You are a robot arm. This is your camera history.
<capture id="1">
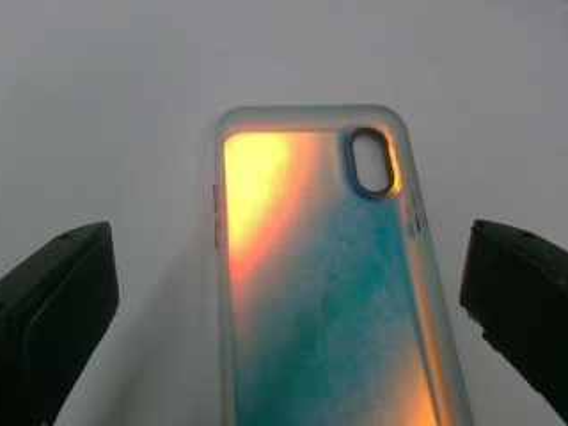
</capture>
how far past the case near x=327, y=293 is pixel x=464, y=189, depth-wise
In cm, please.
2.7 cm
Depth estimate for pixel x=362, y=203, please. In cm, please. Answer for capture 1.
15.0 cm
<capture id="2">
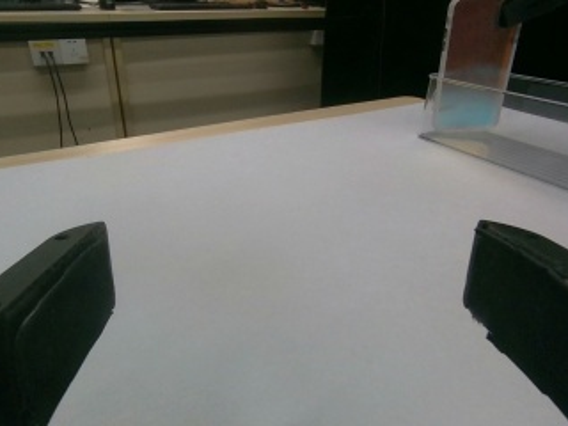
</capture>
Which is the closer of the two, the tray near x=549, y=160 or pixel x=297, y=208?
pixel x=297, y=208
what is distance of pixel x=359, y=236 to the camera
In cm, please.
28.9 cm
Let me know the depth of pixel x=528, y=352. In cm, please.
7.9 cm
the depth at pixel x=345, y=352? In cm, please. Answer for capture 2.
19.8 cm
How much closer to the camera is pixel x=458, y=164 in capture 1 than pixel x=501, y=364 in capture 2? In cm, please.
3.3 cm
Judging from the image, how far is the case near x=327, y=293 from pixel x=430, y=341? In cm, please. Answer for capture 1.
3.8 cm
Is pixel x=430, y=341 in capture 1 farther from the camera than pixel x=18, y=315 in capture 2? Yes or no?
yes
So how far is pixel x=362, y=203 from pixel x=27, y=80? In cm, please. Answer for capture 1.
14.3 cm
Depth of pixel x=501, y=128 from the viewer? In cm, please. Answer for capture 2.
40.7 cm
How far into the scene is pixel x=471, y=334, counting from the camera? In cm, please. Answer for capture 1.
14.1 cm
